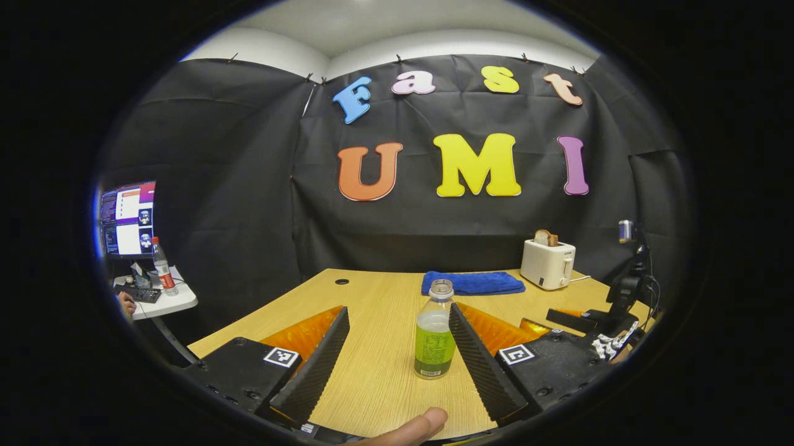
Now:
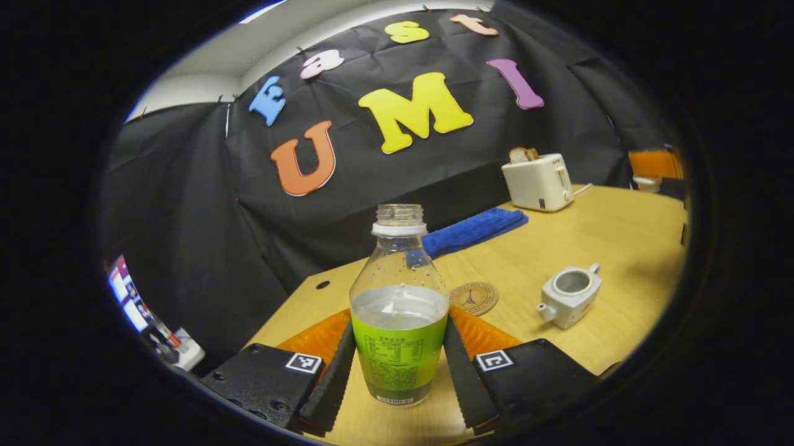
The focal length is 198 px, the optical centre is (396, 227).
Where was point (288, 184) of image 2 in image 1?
[344, 185]
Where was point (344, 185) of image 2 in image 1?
[392, 207]
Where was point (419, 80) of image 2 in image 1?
[492, 139]
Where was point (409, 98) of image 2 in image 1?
[477, 153]
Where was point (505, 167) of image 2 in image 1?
[527, 242]
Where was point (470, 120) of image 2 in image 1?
[518, 191]
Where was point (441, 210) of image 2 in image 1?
[462, 257]
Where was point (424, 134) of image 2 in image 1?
[476, 190]
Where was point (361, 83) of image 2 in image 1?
[442, 120]
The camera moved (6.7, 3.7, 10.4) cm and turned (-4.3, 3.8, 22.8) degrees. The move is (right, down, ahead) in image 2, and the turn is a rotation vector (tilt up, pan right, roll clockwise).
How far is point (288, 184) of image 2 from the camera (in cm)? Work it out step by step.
Match in image 1: (344, 185)
Lens distortion: too large to triangulate
Depth by eye: about 61.4 cm
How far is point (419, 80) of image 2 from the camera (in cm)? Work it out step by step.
Match in image 1: (492, 139)
Lens distortion: too large to triangulate
Depth by eye: about 48.3 cm
